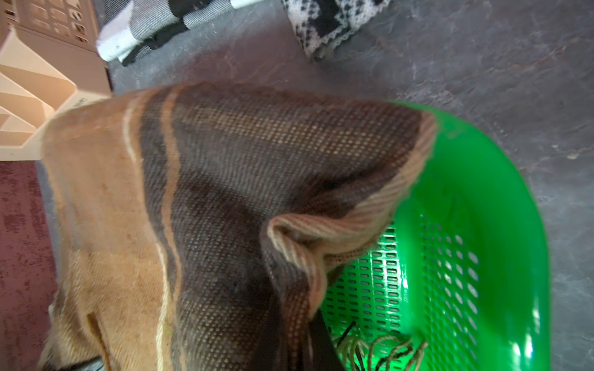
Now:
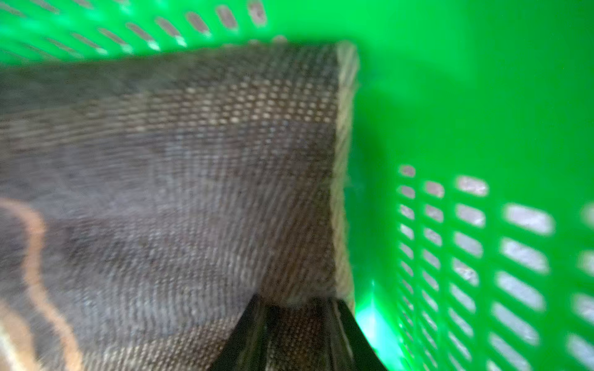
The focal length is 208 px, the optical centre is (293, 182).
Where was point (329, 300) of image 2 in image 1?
moved
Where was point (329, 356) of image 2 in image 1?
moved
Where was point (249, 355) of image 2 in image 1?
on the gripper
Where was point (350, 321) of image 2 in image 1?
on the gripper
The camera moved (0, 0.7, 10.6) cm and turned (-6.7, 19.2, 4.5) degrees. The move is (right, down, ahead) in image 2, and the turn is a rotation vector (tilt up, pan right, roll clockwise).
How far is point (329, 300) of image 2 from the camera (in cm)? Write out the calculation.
Match in image 1: it moved, so can't triangulate
Estimated depth ≈ 8.8 cm
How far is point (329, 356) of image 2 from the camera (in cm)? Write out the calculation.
Match in image 1: it moved, so can't triangulate
Estimated depth ≈ 7.5 cm
